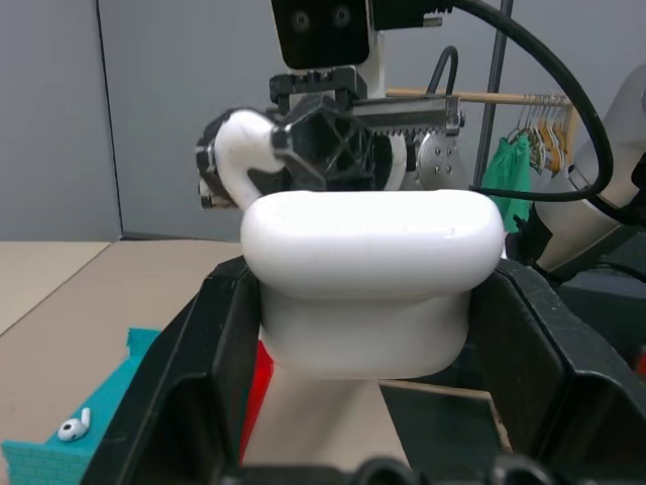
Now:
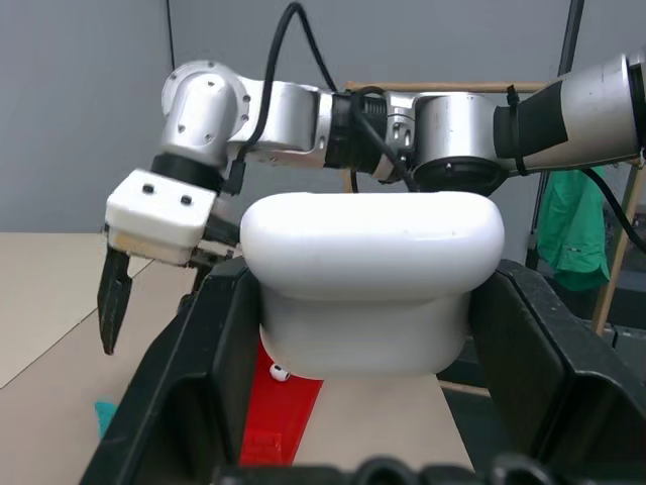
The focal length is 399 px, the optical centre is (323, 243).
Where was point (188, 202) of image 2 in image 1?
moved
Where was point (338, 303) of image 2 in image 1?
on the gripper
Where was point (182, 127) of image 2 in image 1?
moved
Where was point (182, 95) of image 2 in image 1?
moved
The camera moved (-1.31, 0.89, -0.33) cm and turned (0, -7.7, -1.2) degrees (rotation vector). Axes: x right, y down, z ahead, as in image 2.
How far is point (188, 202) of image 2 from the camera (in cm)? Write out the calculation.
Same point in image 1: it moved, so can't triangulate
Estimated depth ≈ 23.3 cm
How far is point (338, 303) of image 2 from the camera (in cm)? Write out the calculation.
Same point in image 1: it moves with the camera, so can't triangulate
Estimated depth ≈ 8.5 cm
